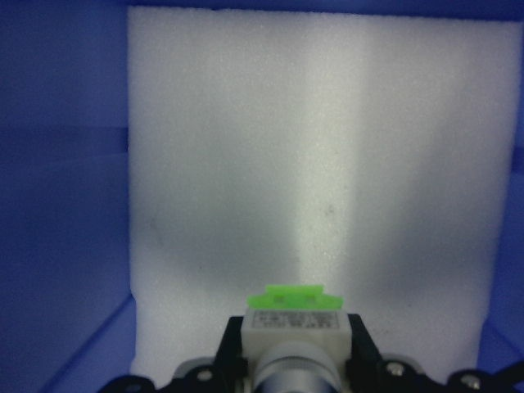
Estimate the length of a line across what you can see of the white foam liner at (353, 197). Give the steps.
Actual size ~ 19.4 cm
Endpoints: (130, 197), (503, 197)
Apparent size = 503 - 130 = 373 px
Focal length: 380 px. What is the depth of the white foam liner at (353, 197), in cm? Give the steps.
Depth = focal length * actual size / apparent size = 380 * 19.4 / 373 = 19.8 cm
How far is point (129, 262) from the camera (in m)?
0.208
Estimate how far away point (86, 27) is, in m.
0.156
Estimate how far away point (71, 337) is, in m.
0.161
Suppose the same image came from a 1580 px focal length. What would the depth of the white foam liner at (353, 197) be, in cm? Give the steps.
Depth = focal length * actual size / apparent size = 1580 * 19.4 / 373 = 82.2 cm
